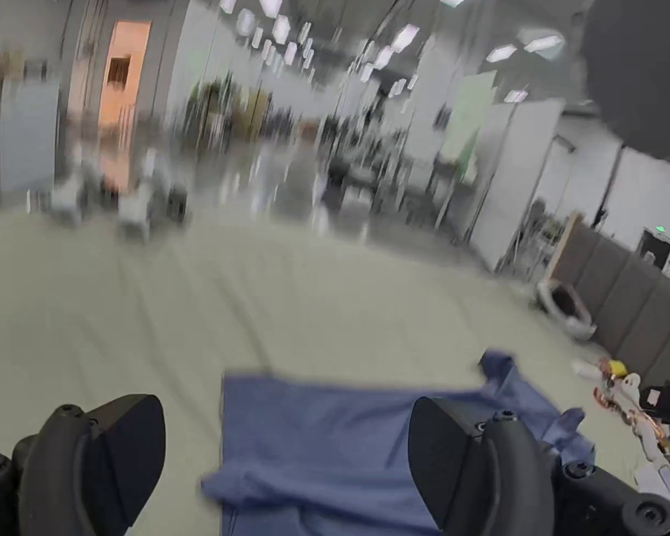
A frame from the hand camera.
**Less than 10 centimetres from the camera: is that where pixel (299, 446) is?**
no

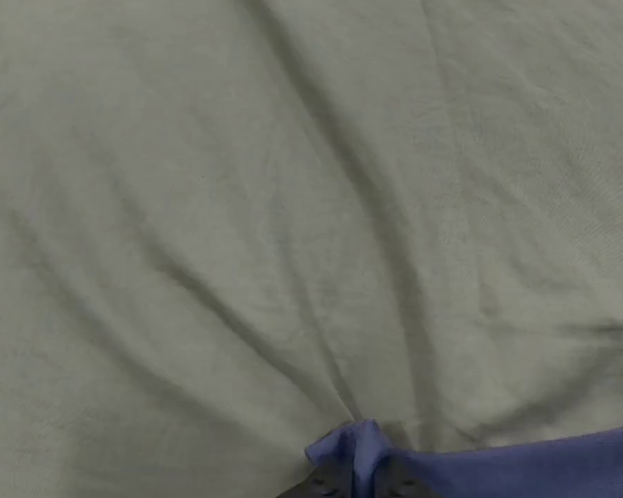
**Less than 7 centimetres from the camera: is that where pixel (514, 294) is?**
no

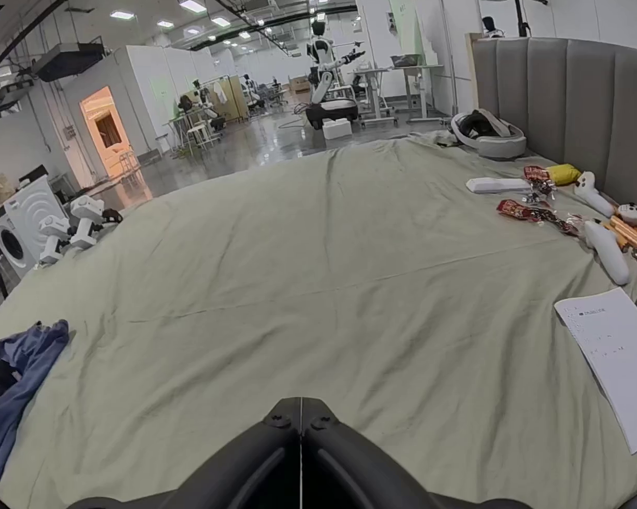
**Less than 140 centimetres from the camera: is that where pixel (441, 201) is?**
yes

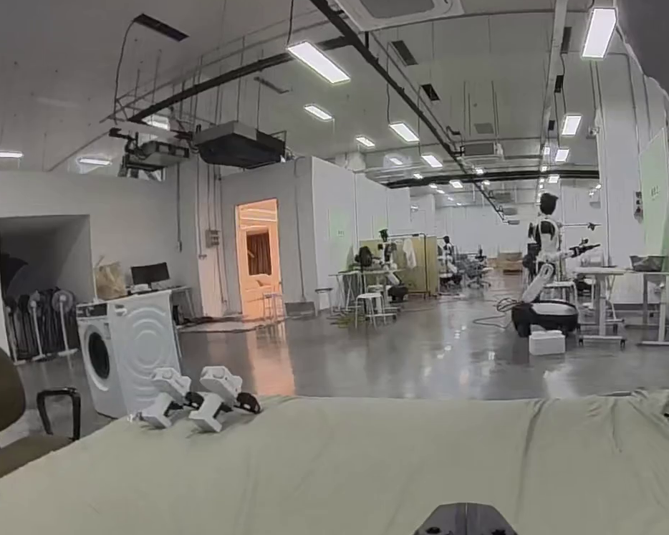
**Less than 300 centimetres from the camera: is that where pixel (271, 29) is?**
no

